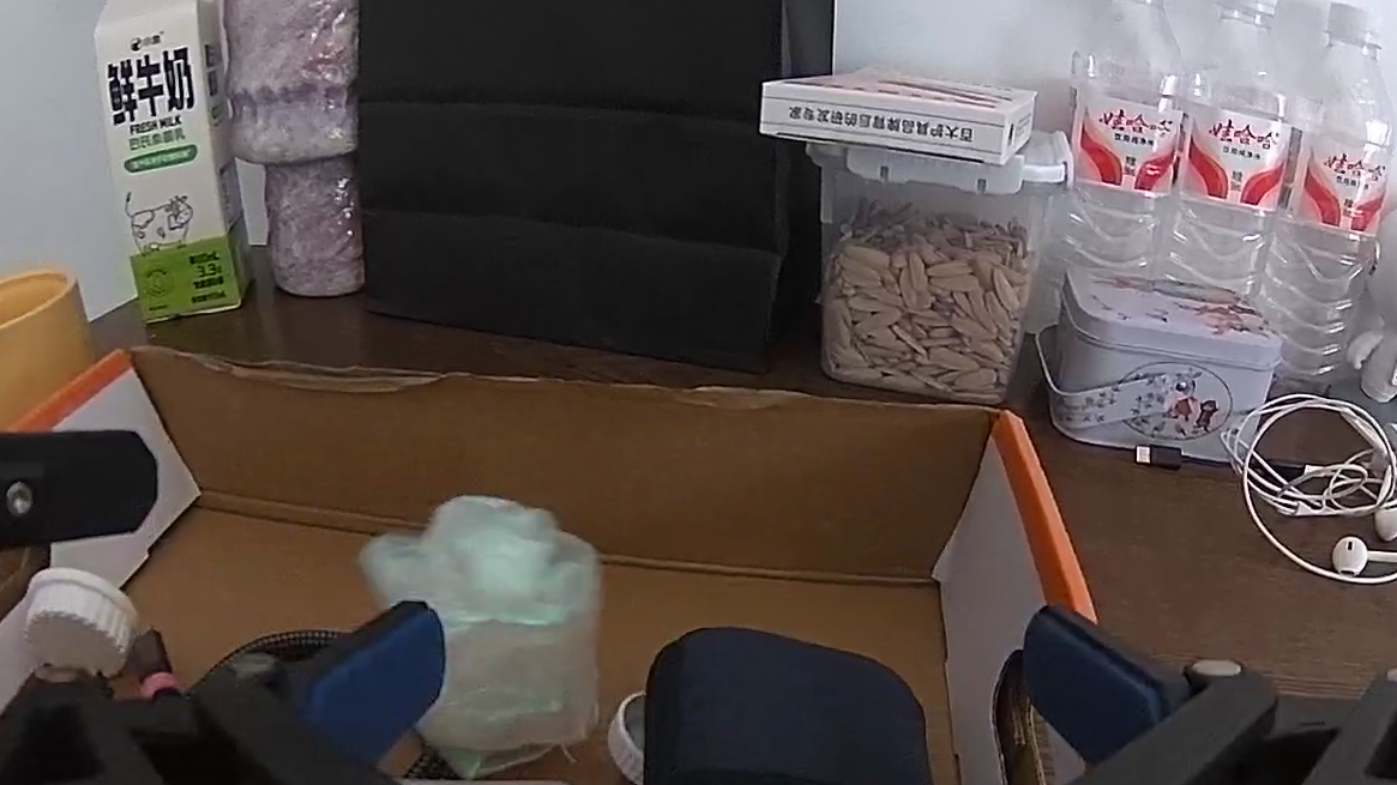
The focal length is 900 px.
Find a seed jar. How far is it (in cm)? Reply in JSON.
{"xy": [927, 277], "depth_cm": 40.0}
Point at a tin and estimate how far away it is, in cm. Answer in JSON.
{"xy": [1152, 376], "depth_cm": 37.1}
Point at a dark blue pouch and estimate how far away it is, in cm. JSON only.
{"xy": [789, 734], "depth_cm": 19.0}
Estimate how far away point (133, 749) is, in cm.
6.3
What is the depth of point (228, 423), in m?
0.299
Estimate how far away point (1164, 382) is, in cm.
37.0
